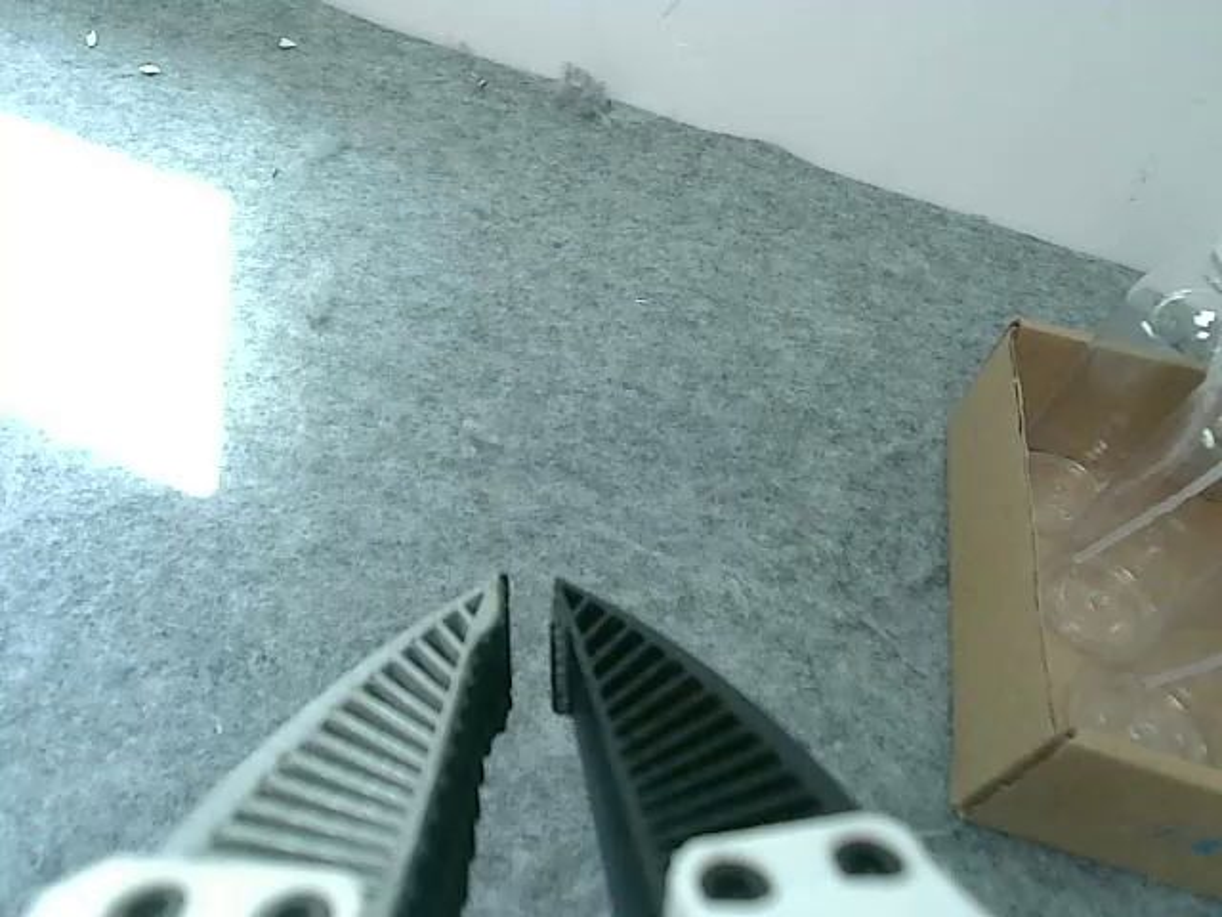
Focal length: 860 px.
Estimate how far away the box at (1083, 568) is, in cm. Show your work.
Real size ~ 17.7 cm
Opposite edges: (1083, 335), (1083, 854)
Size in pixels = 854 - 335 = 519 px
Distance from the camera = focal length * real size / size in pixels = 860 * 17.7 / 519 = 29.3 cm
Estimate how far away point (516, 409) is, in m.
0.351
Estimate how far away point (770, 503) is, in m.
0.332
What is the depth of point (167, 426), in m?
0.326
